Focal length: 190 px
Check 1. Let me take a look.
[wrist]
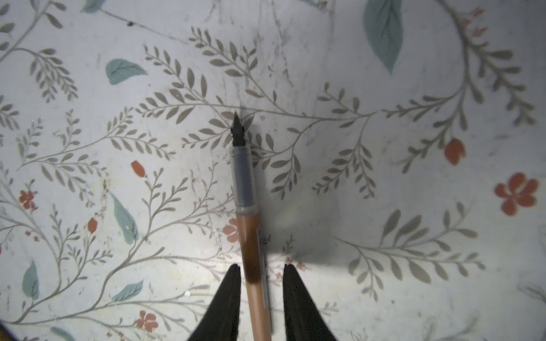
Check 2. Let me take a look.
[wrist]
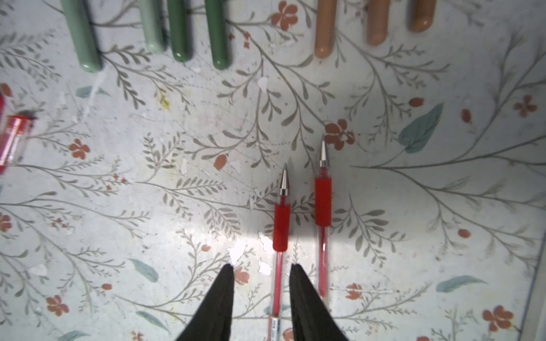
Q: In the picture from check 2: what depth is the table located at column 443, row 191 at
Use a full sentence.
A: Measured from the camera, the table located at column 443, row 191 is 12.5 centimetres away.
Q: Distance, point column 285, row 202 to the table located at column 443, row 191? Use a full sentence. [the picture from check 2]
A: The distance from point column 285, row 202 to the table located at column 443, row 191 is 10.4 centimetres.
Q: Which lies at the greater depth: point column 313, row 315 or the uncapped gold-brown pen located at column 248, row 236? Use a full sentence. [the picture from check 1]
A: Seen from the camera, of point column 313, row 315 and the uncapped gold-brown pen located at column 248, row 236 the further one is the uncapped gold-brown pen located at column 248, row 236.
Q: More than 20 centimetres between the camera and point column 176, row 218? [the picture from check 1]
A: no
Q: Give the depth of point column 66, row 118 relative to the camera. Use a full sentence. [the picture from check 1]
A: Judging by eye, point column 66, row 118 is 10.9 centimetres from the camera.
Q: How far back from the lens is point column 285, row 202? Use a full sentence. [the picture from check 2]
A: The estimated depth of point column 285, row 202 from the camera is 12.8 centimetres.
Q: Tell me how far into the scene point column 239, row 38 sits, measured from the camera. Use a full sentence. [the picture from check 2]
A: Point column 239, row 38 has a depth from the camera of 12.1 centimetres.
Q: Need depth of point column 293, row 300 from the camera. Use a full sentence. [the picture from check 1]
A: Looking through the camera, point column 293, row 300 is about 7.6 centimetres away.
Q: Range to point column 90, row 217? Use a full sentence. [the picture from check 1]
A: Point column 90, row 217 appears at a camera distance of 11.8 centimetres.
